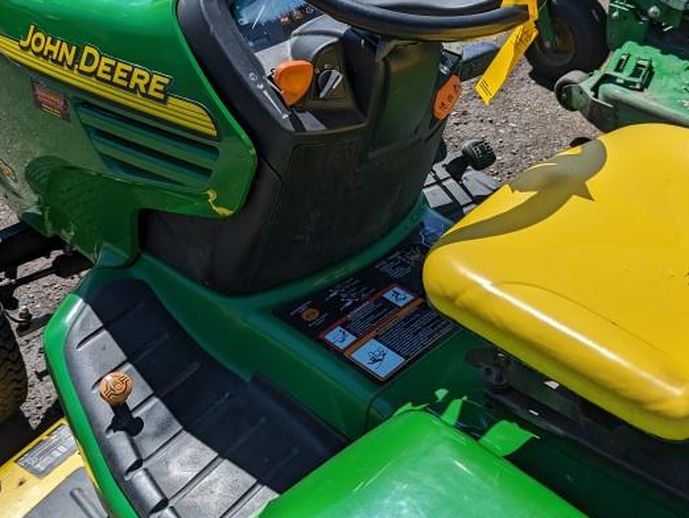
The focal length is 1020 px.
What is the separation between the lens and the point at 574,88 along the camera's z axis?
3950mm

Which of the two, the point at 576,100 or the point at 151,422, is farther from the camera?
the point at 576,100

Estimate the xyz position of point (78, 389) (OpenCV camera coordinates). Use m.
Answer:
(-0.55, 0.27, 2.17)

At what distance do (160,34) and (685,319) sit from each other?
1147 millimetres

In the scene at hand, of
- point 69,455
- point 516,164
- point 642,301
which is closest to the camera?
point 642,301

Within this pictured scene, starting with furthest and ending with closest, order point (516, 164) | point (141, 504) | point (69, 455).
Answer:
point (516, 164), point (69, 455), point (141, 504)

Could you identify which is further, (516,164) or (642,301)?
(516,164)

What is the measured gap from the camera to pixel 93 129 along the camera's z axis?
2239 mm

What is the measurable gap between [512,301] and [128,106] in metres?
1.00

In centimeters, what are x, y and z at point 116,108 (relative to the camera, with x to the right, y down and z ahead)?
(-48, -32, 216)

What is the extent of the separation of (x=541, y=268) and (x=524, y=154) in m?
2.39

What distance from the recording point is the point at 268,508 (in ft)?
5.22

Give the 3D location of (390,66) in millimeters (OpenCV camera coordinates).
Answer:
(90, -382, 1989)

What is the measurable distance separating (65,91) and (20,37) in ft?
0.57

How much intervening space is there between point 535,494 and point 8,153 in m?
1.69

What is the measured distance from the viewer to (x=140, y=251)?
239 cm

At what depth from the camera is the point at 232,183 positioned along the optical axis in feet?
6.78

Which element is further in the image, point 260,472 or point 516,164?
point 516,164

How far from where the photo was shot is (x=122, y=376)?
2.12 meters

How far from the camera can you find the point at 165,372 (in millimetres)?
2219

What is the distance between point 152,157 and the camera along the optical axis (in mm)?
2171

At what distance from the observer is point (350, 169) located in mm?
2158

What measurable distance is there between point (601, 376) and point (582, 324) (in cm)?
11
